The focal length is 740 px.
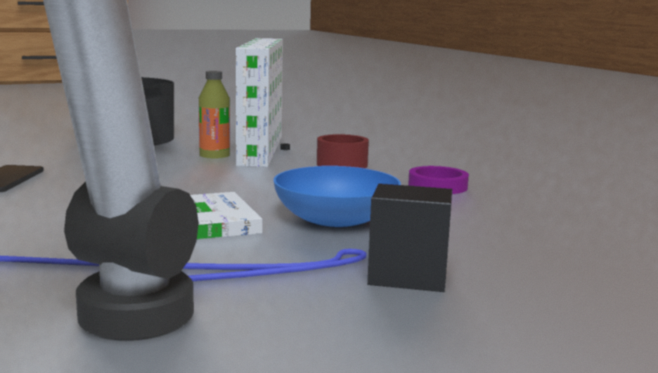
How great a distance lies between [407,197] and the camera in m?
0.780

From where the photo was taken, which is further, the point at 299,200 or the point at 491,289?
the point at 299,200

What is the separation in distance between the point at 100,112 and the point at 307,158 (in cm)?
80.6

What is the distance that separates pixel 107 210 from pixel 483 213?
60.2 centimetres

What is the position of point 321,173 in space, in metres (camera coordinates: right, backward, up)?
(-0.011, -1.099, 0.019)

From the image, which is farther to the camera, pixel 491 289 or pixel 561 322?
pixel 491 289

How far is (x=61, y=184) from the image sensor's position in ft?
3.823

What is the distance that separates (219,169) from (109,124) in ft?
2.243

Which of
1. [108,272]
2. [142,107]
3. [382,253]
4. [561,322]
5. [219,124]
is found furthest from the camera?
[219,124]

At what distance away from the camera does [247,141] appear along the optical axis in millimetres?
1308

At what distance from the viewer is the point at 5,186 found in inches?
43.92

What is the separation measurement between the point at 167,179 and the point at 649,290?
74.6 centimetres

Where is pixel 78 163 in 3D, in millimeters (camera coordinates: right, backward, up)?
(-439, -1304, 40)

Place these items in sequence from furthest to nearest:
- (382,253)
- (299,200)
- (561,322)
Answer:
(299,200) → (382,253) → (561,322)

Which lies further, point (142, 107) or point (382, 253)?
point (382, 253)

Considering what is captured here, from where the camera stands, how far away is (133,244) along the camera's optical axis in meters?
0.636

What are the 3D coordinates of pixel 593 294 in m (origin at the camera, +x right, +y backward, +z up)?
(0.283, -0.794, -0.115)

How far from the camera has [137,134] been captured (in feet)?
2.049

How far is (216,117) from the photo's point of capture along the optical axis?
53.39 inches

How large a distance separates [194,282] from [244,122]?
0.548m

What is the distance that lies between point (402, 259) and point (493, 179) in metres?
0.545

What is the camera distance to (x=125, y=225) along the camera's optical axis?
63.9 centimetres

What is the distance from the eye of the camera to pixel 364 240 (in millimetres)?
945
